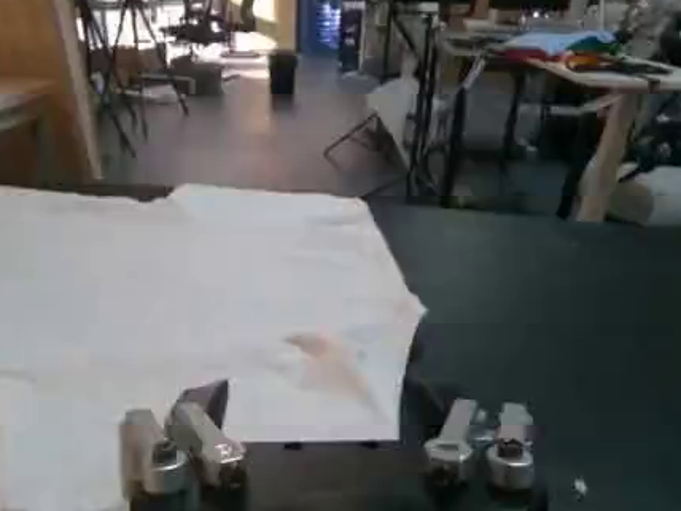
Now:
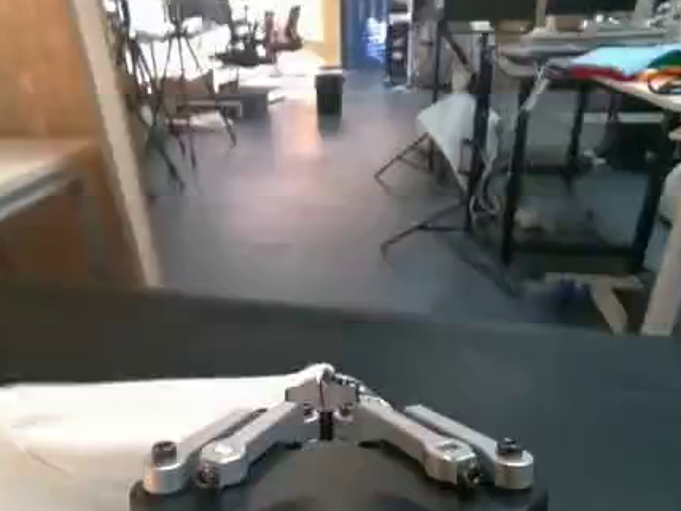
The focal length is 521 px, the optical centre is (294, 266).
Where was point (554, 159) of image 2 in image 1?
[490, 145]
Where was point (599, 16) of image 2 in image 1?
[536, 13]
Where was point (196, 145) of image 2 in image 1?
[147, 116]
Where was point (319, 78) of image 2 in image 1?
[272, 58]
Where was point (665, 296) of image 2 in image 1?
hidden
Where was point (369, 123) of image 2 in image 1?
[321, 104]
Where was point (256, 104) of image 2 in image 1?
[210, 80]
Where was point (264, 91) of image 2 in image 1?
[218, 69]
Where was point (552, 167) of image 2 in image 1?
[489, 153]
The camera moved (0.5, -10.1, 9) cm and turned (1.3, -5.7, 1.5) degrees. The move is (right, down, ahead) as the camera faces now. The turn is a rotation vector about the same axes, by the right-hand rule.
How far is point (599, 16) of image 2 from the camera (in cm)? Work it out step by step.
In image 1: (536, 13)
Lens distortion: small
Without the rotation = (536, 13) rotated by (-1.3, 5.7, -1.5) degrees = (592, 7)
Disparity in y = 7 - 16 = -9 px, too small to triangulate
Estimated depth ~ 323.2 cm
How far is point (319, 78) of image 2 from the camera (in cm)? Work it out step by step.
In image 1: (272, 58)
Lens distortion: small
Without the rotation = (272, 58) rotated by (-1.3, 5.7, -1.5) degrees = (319, 72)
Disparity in y = 72 - 78 = -6 px, too small to triangulate
Estimated depth ~ 499.1 cm
